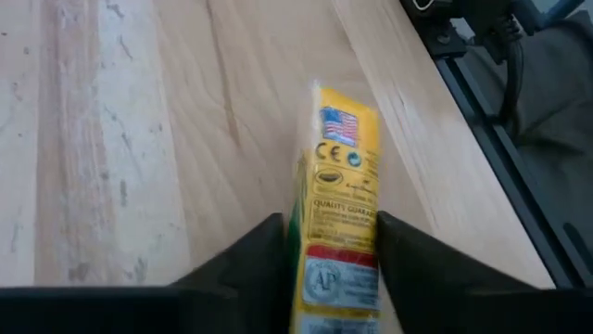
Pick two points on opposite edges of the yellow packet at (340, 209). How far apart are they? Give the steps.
Actual size ~ 2.8 cm
Endpoints: (292, 209), (377, 209)
Size in pixels = 377 - 292 = 85 px
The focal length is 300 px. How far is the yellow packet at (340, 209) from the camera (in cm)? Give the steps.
Depth = focal length * actual size / size in pixels = 300 * 2.8 / 85 = 9.9 cm
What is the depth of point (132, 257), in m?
0.11
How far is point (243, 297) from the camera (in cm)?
6.0
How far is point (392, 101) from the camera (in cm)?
16.2
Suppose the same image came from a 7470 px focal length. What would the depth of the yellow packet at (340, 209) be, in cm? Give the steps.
Depth = focal length * actual size / size in pixels = 7470 * 2.8 / 85 = 246.1 cm
